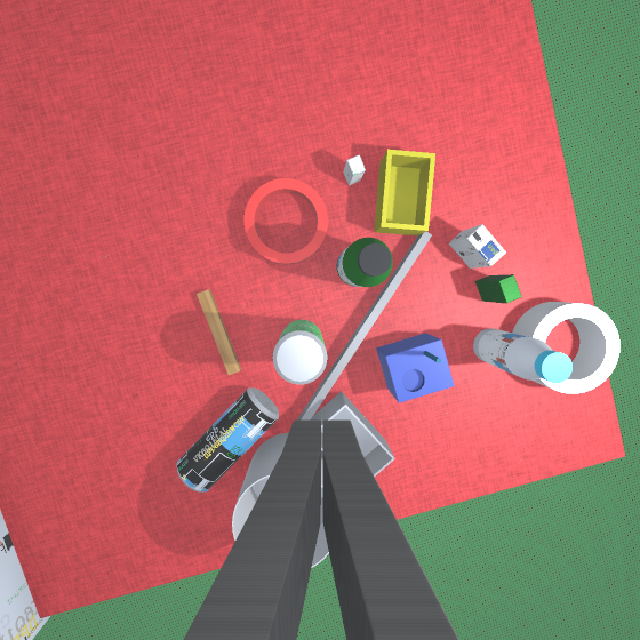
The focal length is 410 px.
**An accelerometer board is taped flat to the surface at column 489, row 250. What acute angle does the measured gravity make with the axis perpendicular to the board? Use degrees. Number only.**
1

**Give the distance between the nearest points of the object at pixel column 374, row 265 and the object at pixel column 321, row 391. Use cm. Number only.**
1.9

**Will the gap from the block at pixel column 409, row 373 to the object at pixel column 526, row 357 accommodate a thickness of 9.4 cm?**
no

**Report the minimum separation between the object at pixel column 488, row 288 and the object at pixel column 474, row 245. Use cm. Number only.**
1.8

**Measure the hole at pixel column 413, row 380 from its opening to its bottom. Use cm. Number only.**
0.7

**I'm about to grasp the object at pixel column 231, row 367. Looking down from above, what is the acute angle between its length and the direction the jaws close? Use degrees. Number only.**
70

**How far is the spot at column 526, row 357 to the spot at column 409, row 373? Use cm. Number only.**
12.4

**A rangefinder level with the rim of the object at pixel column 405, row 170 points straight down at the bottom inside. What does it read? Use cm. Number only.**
4.3

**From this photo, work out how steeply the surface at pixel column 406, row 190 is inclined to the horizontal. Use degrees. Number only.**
0

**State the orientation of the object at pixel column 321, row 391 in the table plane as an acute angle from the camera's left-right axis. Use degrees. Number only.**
57

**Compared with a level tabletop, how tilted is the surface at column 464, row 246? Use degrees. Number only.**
90

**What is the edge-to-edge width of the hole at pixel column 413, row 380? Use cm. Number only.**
2.7

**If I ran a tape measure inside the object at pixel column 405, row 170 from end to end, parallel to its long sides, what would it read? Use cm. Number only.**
7.6

